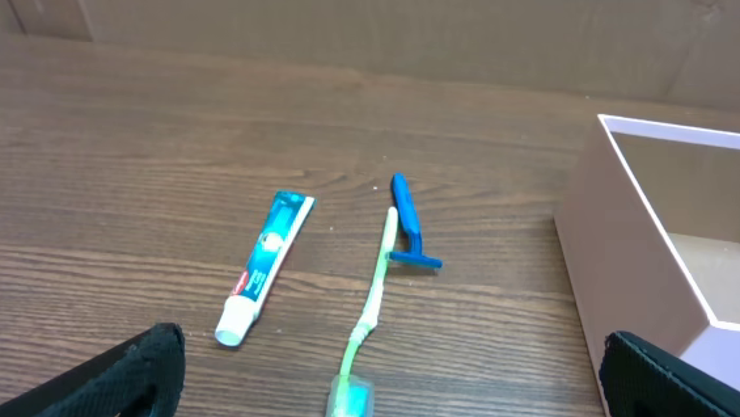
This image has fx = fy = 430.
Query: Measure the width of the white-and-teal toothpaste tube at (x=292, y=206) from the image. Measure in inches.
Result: 0.8 in
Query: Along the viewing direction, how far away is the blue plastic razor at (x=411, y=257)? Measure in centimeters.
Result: 31.4 cm
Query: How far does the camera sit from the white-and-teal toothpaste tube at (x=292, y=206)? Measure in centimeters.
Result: 34.3 cm
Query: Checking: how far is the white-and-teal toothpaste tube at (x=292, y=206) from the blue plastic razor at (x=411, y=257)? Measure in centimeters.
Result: 10.6 cm
